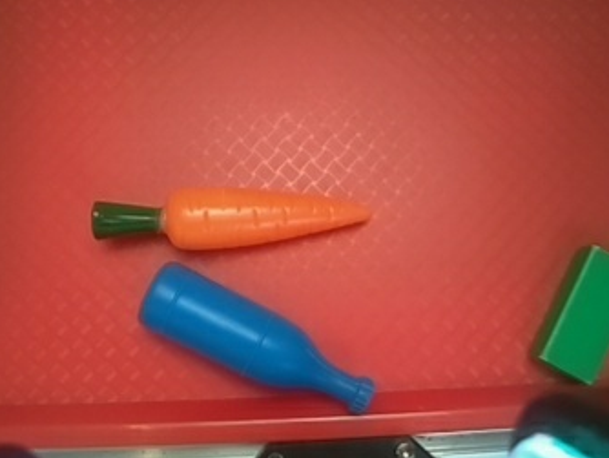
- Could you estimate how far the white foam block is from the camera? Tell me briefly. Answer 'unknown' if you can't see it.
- unknown
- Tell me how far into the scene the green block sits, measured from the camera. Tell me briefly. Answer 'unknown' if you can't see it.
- The depth of the green block is 0.288 m.
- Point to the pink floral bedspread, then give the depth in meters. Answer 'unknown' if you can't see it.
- unknown
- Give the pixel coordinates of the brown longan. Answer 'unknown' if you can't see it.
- unknown
